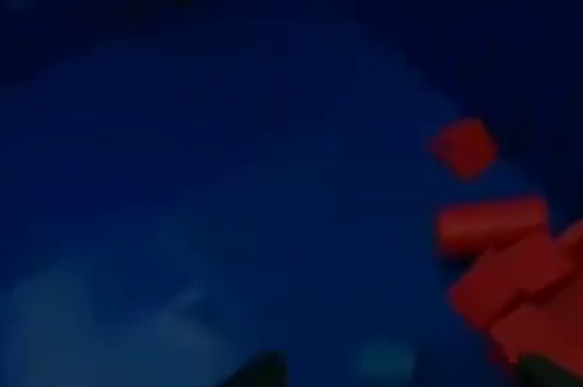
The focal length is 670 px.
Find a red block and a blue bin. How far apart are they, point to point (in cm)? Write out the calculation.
Red block: pixel (462, 145), depth ≈ 43.4 cm
Blue bin: pixel (50, 180), depth ≈ 45.5 cm
Offset in the image plane ≈ 27.6 cm
Depth offset = 45.5 − 43.4 = 2.1 cm
Straight-line distance = √(offset in the image plane² + depth offset²) = √(27.6² + 2.1²) = 27.7 cm
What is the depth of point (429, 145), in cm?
44.8
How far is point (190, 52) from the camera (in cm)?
50.5
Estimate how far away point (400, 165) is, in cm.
44.2
